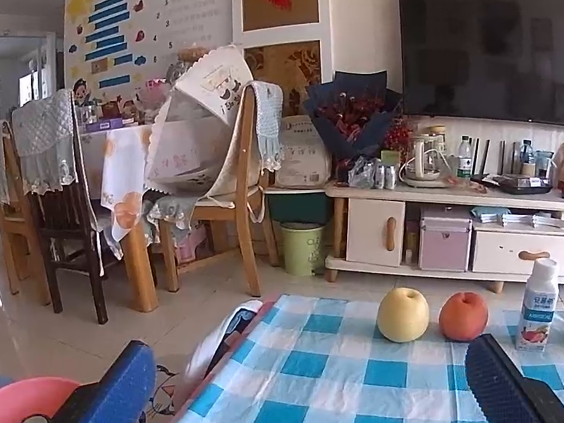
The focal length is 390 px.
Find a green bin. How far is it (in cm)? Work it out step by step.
Location: (302, 246)
Edges: (301, 222), (301, 275)
Apparent span = 275 - 222 = 53 px
True span ≈ 27.3 cm
Depth = focal length × true span / apparent span = 390 × 27.3 / 53 = 200.9 cm
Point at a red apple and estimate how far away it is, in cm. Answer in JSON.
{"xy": [463, 316], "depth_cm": 54.6}
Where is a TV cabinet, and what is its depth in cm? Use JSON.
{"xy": [506, 231], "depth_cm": 152.3}
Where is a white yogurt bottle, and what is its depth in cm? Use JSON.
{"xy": [538, 305], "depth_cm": 49.4}
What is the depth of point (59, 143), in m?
1.167
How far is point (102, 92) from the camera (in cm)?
232.4
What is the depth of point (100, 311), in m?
1.470
